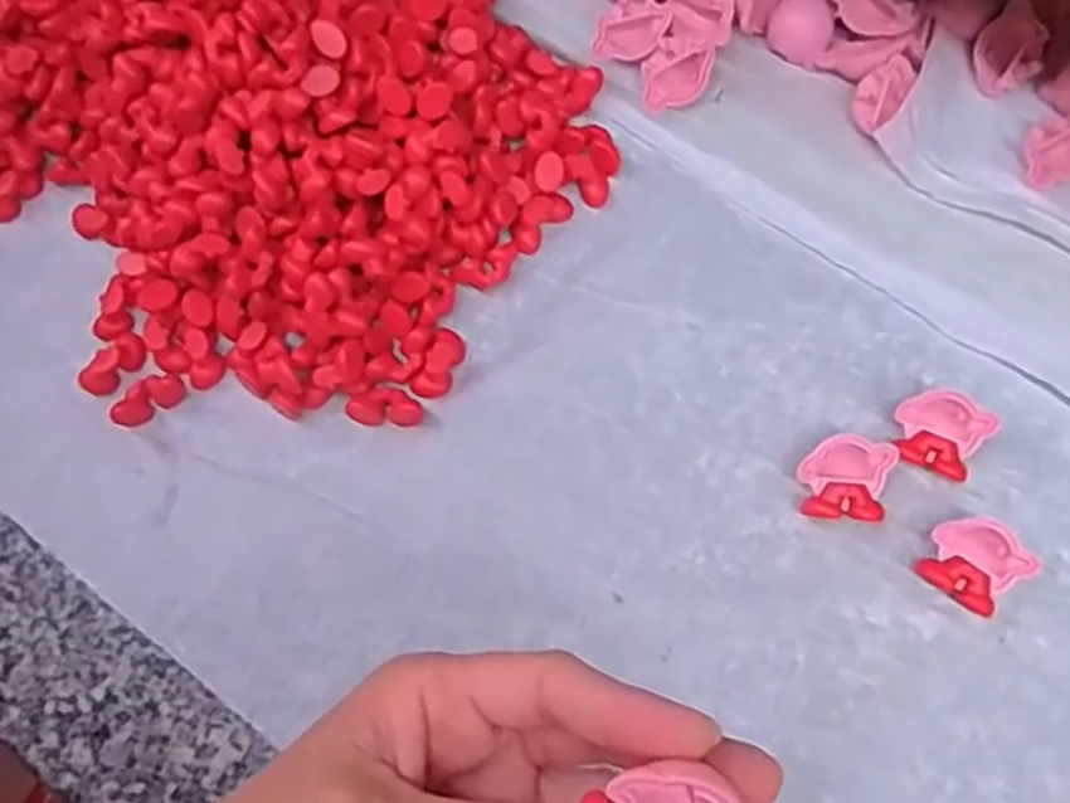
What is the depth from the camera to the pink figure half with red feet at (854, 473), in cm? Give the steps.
Opposite edges: (798, 464), (895, 464)
True span across the line of sight ≈ 3.9 cm
Span in the image = 895 - 798 = 97 px
Focal length ≈ 980 px
Depth = focal length · true span / span in the image = 980 · 3.9 / 97 = 39.4 cm
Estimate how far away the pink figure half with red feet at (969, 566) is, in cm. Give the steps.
Opposite edges: (933, 529), (1013, 585)
True span across the line of sight ≈ 3.8 cm
Span in the image = √((1013 - 933)² + (585 - 529)²) = 98 px
Depth = focal length · true span / span in the image = 980 · 3.8 / 98 = 38.0 cm
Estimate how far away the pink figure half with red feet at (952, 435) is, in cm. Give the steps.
Opposite edges: (899, 403), (974, 453)
True span across the line of sight ≈ 3.6 cm
Span in the image = √((974 - 899)² + (453 - 403)²) = 90 px
Depth = focal length · true span / span in the image = 980 · 3.6 / 90 = 39.2 cm
